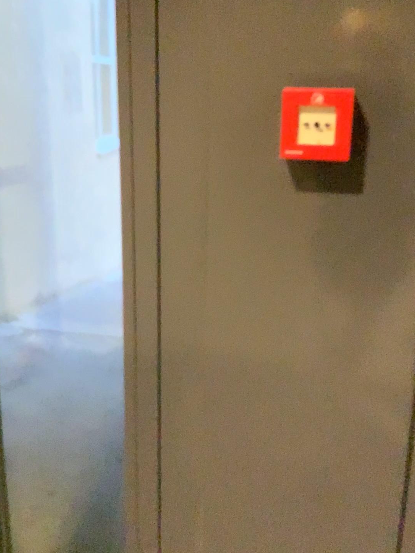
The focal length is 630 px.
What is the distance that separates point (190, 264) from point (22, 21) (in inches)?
110

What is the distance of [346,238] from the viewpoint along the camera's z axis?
84 centimetres

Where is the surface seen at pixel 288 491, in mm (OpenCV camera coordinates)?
(126, 331, 980)

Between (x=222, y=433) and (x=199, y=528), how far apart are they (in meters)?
0.19

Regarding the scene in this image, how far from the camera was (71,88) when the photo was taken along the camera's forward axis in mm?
3246

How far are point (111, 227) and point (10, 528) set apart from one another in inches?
64.3

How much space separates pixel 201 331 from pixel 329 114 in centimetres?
37

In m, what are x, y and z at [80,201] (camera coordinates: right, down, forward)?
(-0.69, -0.41, 3.41)

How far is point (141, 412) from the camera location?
39.7 inches

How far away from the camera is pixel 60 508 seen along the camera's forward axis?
7.70 feet

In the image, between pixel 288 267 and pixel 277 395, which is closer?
pixel 288 267

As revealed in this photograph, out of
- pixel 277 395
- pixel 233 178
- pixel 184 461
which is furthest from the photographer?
pixel 184 461

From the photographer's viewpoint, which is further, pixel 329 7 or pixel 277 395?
pixel 277 395

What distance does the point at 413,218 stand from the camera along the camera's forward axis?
0.81 m

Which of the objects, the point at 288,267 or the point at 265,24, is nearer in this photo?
the point at 265,24

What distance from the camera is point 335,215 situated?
32.9 inches

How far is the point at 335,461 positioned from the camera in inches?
37.3

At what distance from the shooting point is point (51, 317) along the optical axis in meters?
3.75

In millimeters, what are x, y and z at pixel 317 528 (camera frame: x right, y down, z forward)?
(172, 393, 989)

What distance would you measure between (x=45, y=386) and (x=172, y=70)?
265 cm

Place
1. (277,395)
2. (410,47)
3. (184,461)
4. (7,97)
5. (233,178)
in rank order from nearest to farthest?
1. (410,47)
2. (233,178)
3. (277,395)
4. (184,461)
5. (7,97)

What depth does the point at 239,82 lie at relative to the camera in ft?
2.66

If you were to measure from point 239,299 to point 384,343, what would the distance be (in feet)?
0.70
